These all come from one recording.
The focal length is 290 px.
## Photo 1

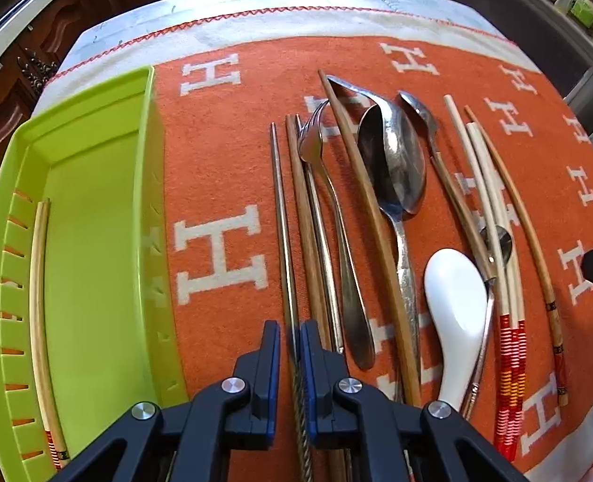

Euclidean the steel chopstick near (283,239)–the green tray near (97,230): 111 millimetres
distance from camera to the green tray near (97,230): 142 millimetres
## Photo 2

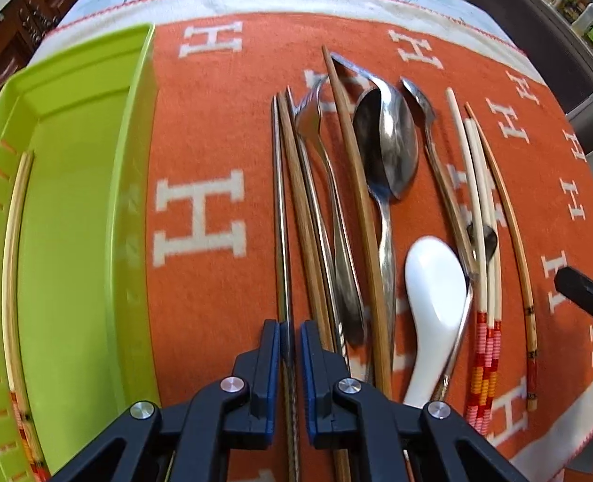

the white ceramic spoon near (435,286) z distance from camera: 128 millimetres
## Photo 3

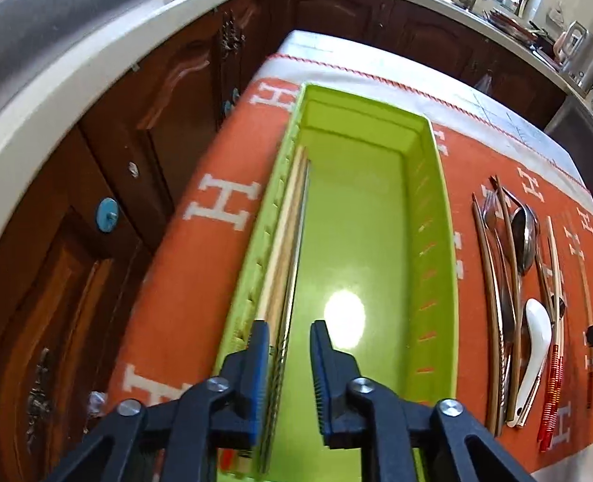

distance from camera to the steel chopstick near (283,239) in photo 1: 145 millimetres
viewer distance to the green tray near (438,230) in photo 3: 177 millimetres
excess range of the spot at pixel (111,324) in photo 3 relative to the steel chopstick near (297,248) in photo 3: 106 millimetres
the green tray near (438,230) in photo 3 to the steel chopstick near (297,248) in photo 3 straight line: 96 millimetres
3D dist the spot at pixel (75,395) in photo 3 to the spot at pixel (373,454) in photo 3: 327 millimetres
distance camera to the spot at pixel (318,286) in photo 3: 183 millimetres
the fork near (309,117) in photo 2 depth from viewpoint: 151 millimetres
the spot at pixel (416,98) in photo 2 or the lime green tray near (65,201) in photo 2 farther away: the spot at pixel (416,98) in photo 2
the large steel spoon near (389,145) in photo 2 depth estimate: 140 millimetres
